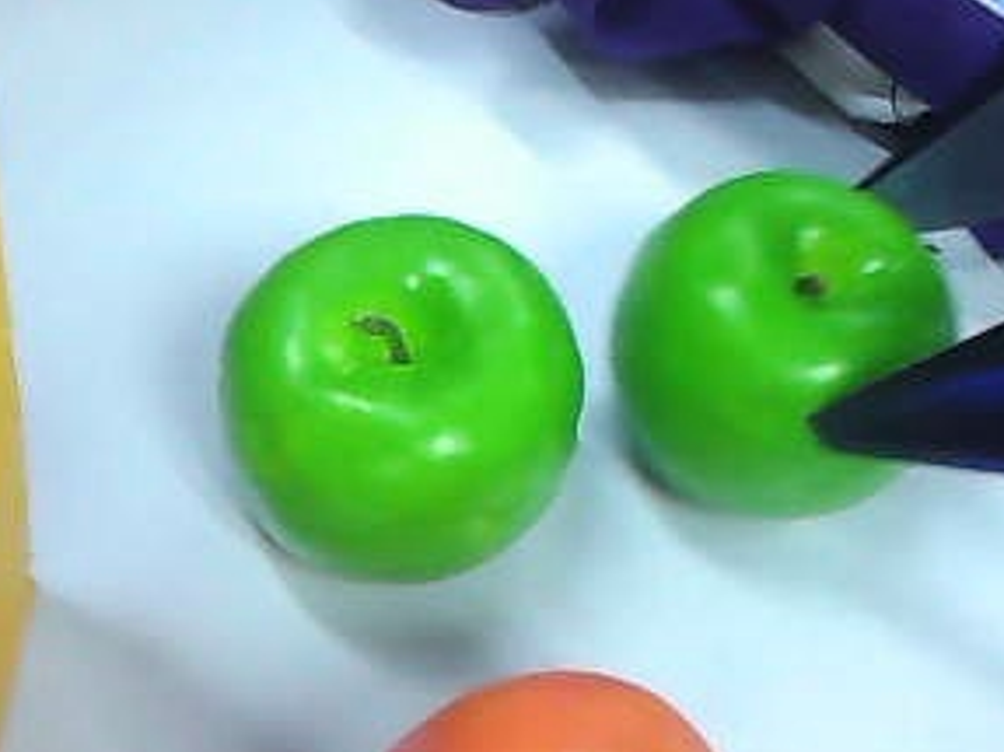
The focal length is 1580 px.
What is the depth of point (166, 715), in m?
0.337
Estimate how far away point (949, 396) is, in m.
0.326
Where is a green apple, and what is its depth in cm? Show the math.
Position in the image: (400, 376)
Endpoints: (402, 218), (402, 578)
Span in pixels = 578 - 218 = 360 px
Actual span ≈ 7.7 cm
Distance = focal length · actual span / span in pixels = 1580 · 7.7 / 360 = 33.8 cm
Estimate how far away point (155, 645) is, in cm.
34.6
